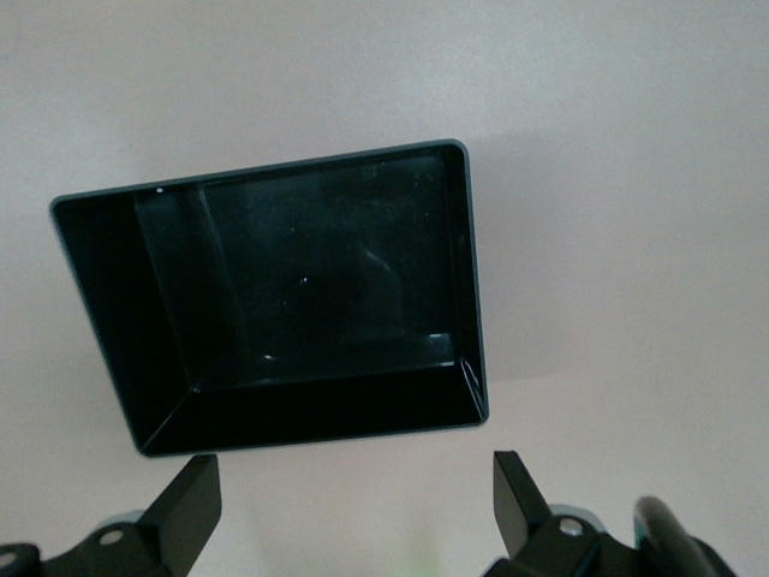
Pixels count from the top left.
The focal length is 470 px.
Input: How far is the fingertip position from the box at pixel [475, 349]?
Output: The box at pixel [475, 349] lies roughly 26.6 cm from the fingertips.
